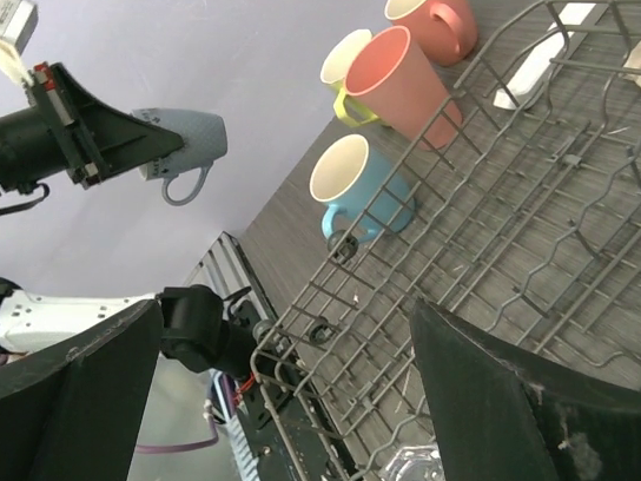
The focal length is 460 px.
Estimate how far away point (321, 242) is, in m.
0.631
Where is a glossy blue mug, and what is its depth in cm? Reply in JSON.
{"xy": [341, 165], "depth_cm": 52.3}
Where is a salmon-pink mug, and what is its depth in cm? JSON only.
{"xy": [428, 1], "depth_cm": 51.5}
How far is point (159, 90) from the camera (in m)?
0.713
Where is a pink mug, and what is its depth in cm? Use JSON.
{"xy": [390, 78], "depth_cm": 45.9}
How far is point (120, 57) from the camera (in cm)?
67.3
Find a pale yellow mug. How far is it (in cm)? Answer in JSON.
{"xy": [341, 57], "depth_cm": 59.9}
